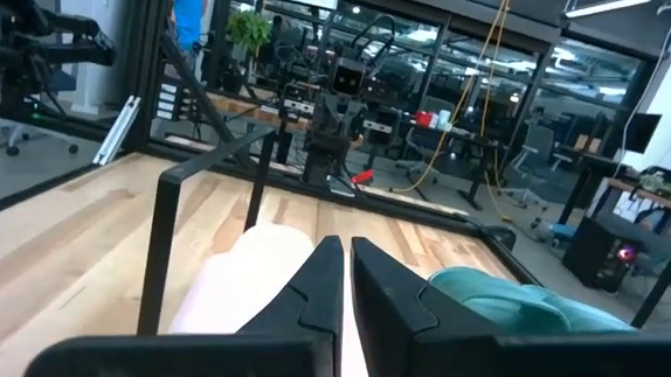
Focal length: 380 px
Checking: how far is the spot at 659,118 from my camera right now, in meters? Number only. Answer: 3.520
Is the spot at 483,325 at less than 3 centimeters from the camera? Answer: no
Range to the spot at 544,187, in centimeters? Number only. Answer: 487.1
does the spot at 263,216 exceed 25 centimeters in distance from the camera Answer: yes
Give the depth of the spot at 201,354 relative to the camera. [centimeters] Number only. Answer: 3.5
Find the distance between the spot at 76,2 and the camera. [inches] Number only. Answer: 106.5
